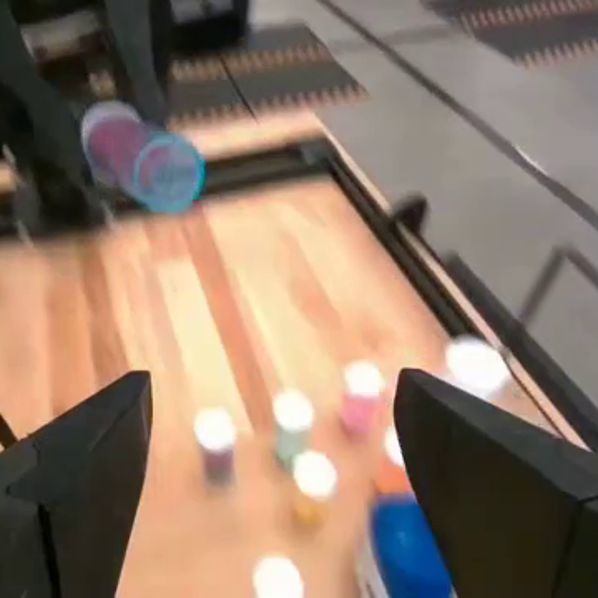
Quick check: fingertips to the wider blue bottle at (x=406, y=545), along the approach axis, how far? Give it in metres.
Around 0.128m
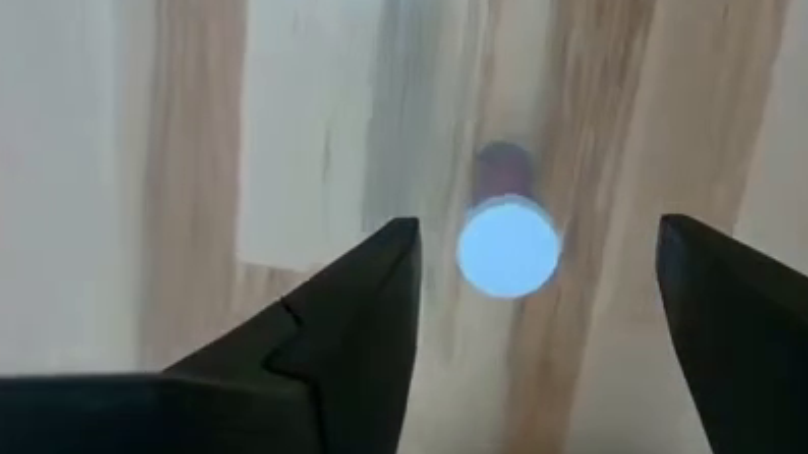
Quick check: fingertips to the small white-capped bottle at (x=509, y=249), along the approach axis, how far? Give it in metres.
Around 0.051m
